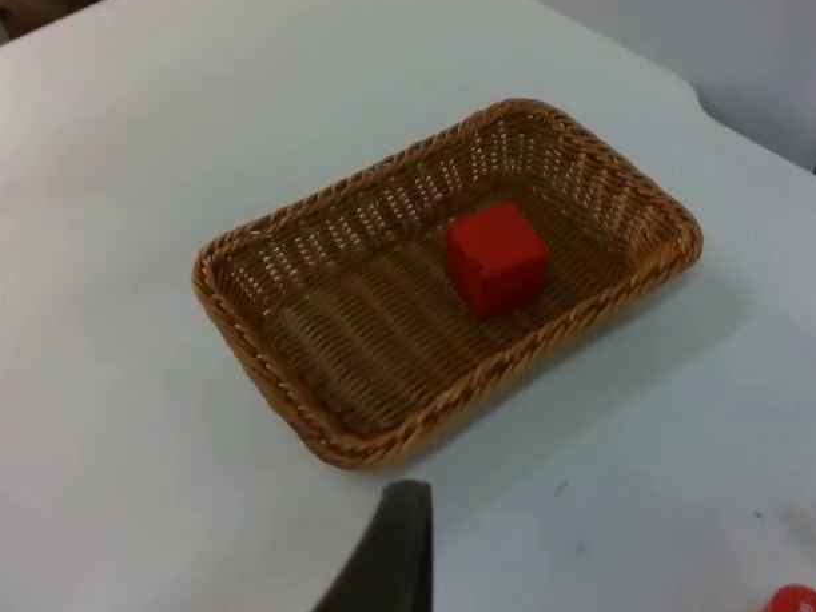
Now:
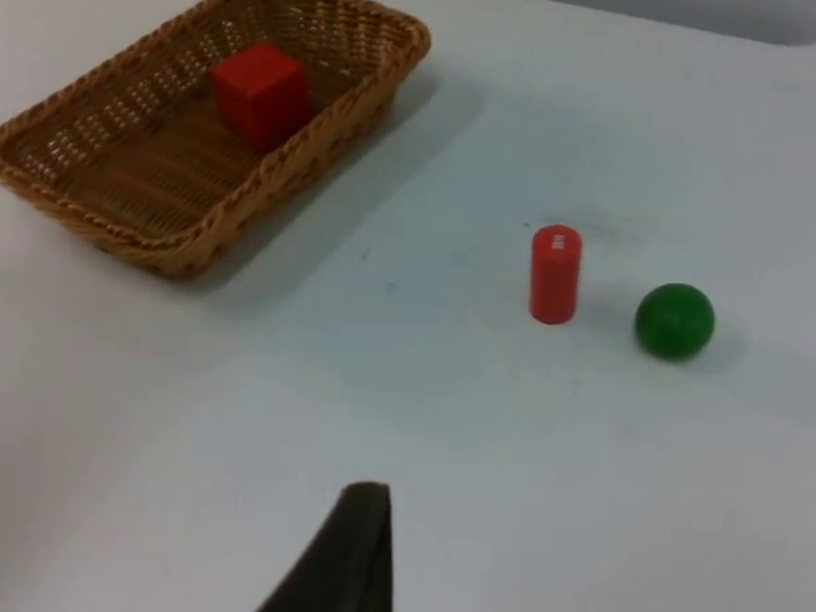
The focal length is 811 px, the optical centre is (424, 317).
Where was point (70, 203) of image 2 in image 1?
[268, 362]
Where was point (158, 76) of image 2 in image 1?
[390, 200]
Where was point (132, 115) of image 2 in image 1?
[354, 237]
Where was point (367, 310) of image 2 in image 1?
[546, 571]
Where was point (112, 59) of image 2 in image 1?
[350, 179]
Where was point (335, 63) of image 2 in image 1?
[581, 220]
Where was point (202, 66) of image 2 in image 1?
[438, 192]
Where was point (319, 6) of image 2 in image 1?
[582, 158]
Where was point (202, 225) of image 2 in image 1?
[397, 435]
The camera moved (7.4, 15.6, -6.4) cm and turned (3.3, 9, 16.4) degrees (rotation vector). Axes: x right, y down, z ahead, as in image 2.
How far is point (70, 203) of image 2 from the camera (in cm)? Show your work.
In image 1: (268, 362)
Lens distortion: small
Corrected for the turn = (268, 362) rotated by (-3.3, -9, -16.4) degrees = (158, 475)
Disparity in y = 475 - 203 = 272 px
Pixels from centre = 475 - 317 = 158 px
Depth = (focal length · move down - pixels from centre · move ahead) / disparity = (811 · 15.6 - 158 · (-6.4)) / 272 = (12651.6 - (-1011.2)) / 272 = 13662.8 / 272 = 50.2 cm
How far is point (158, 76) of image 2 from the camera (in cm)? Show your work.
In image 1: (390, 200)
Lens distortion: small
Corrected for the turn = (390, 200) rotated by (-3.3, -9, -16.4) degrees = (237, 278)
Disparity in y = 278 - 76 = 202 px
Pixels from centre = 278 - 317 = -39 px
Depth = (focal length · move down - pixels from centre · move ahead) / disparity = (811 · 15.6 - (-39) · (-6.4)) / 202 = (12651.6 - 249.6) / 202 = 12402 / 202 = 61.4 cm
